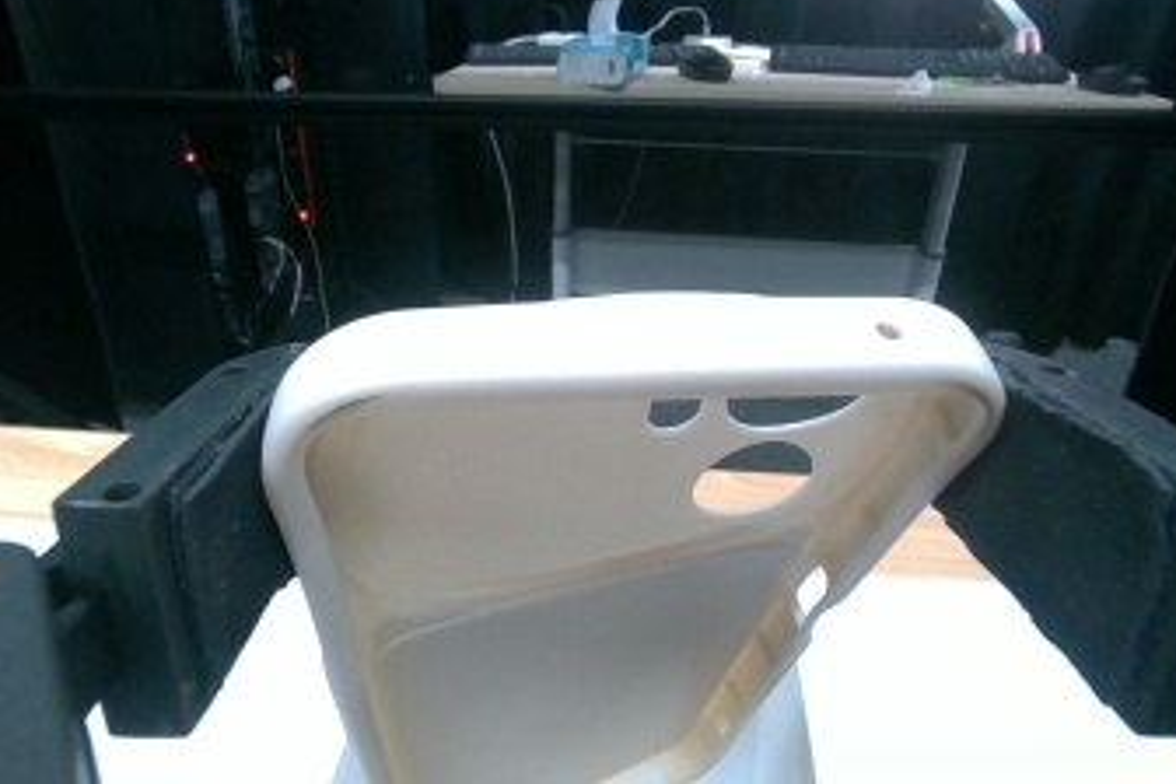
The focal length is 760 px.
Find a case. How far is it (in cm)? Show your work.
Pixel: (568, 610)
Endpoints: (287, 549), (899, 529)
Size in pixels = √((899 − 287)² + (549 − 529)²) = 612 px
Physical size ≈ 7.5 cm
Depth = focal length × physical size ÷ size in pixels = 760 × 7.5 ÷ 612 = 9.3 cm
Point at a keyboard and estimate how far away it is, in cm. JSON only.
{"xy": [894, 61], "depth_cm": 121.6}
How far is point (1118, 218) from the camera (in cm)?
185.1
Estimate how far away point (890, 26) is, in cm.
152.3
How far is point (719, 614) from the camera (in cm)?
12.0
